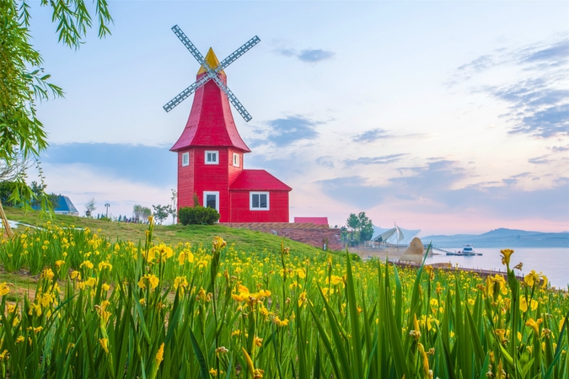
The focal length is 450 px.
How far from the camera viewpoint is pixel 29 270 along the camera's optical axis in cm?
611

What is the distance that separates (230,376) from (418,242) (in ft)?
80.9

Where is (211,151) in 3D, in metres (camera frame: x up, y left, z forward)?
(2.31, 4.42, 27.27)

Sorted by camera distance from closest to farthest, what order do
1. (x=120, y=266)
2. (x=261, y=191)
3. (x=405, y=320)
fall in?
(x=405, y=320) → (x=120, y=266) → (x=261, y=191)

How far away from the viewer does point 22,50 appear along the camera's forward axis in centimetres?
858

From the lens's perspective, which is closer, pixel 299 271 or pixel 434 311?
pixel 299 271

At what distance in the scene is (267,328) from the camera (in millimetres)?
2346

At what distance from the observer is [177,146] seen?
28047 mm

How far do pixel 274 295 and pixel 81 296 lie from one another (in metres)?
3.01

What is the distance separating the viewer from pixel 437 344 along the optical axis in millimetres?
1610

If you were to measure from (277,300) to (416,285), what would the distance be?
3.81m

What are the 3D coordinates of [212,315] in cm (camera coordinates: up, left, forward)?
(-62, 36, 223)

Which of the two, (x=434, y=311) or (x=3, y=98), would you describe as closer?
(x=434, y=311)

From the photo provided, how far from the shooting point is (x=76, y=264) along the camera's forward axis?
5996 millimetres

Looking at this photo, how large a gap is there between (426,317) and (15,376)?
1787 mm

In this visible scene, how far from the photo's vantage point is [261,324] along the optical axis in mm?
2373

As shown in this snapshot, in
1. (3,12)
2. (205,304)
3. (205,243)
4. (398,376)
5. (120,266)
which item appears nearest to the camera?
(398,376)

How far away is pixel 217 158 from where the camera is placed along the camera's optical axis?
27344 mm

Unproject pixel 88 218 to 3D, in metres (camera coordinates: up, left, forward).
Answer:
(-1.28, 8.59, 19.84)

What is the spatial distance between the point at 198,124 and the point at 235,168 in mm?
3562

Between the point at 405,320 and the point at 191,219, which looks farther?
the point at 191,219

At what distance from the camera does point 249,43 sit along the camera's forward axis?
31.3m

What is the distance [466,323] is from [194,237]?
54.9ft
